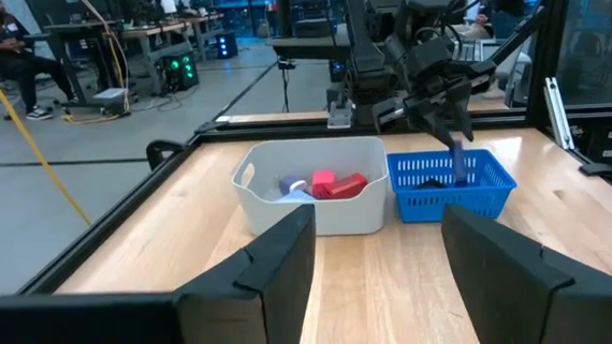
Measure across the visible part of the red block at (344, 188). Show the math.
Actual size ≈ 6.1 cm
Edges: (324, 196), (366, 181)
Size in pixels = √((366 − 324)² + (196 − 181)²) = 45 px
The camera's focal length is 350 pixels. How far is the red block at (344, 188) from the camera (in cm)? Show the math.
Depth = focal length × actual size / size in pixels = 350 × 6.1 / 45 = 47.4 cm
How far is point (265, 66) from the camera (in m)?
5.035
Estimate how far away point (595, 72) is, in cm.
193.9
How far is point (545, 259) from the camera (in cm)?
6.8
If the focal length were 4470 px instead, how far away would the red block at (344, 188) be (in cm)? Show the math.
Depth = focal length × actual size / size in pixels = 4470 × 6.1 / 45 = 605.9 cm
